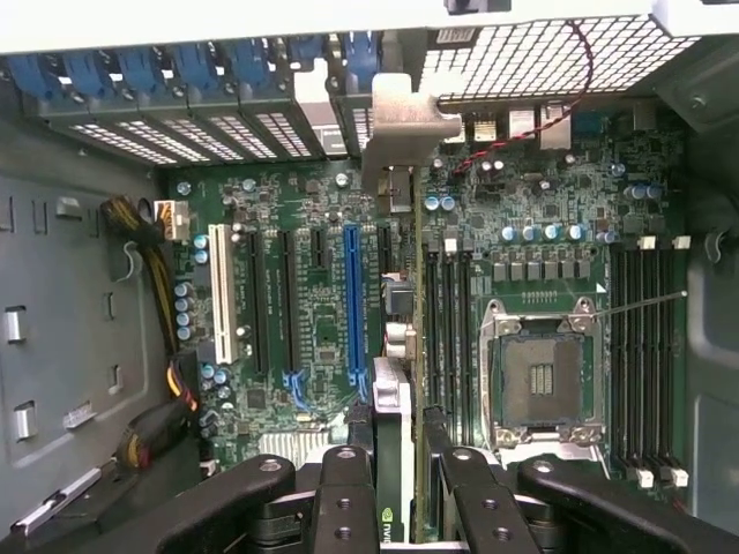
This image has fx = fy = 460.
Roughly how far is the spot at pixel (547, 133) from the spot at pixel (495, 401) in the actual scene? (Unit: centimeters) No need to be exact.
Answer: approximately 16 centimeters
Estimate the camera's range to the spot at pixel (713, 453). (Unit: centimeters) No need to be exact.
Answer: approximately 27 centimeters
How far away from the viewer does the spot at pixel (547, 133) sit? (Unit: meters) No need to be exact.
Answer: approximately 0.25 meters
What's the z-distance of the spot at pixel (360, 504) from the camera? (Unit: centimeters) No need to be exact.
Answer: approximately 9 centimeters
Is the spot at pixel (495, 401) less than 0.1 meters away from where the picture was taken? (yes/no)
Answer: no
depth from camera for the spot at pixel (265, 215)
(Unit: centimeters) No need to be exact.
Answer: approximately 29 centimeters
